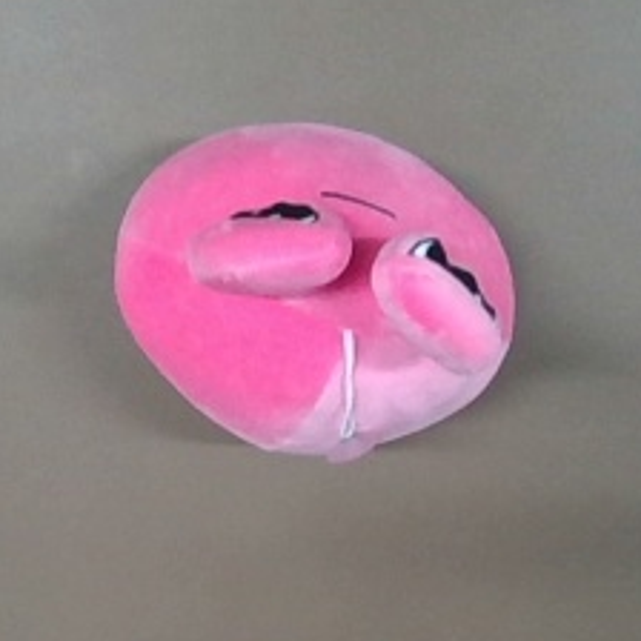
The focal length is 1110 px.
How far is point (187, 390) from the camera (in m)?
0.512
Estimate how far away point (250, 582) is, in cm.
61.3
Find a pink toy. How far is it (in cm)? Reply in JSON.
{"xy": [310, 287], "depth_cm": 41.7}
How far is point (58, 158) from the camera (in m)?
0.567
